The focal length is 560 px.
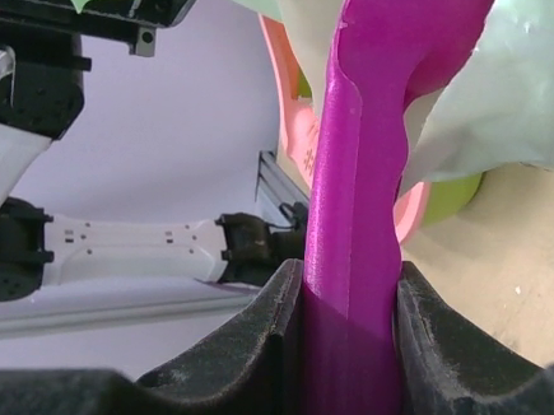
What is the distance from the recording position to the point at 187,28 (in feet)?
2.896

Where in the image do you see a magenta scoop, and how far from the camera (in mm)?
(373, 88), 139 mm

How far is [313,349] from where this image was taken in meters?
0.115

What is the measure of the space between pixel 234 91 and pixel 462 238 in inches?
22.47

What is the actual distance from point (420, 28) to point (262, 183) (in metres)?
0.859

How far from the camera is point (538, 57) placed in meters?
0.129

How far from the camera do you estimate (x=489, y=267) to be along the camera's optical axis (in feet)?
1.453

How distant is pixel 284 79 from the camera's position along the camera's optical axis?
581 mm

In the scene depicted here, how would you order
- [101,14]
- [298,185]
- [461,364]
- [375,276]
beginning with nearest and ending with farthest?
[461,364], [375,276], [101,14], [298,185]

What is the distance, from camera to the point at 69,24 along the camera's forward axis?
0.306 m

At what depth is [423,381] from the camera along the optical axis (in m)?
0.075

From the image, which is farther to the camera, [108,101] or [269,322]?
[108,101]

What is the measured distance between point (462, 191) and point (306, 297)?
1.139 feet

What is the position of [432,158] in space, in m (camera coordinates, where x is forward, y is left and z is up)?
(0.149, -0.043, 0.014)

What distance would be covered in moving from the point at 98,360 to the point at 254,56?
1.975 ft

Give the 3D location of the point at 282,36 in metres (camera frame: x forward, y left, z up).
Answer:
(0.562, -0.007, 0.172)

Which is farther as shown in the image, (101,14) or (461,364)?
(101,14)

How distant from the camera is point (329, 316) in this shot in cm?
11.7
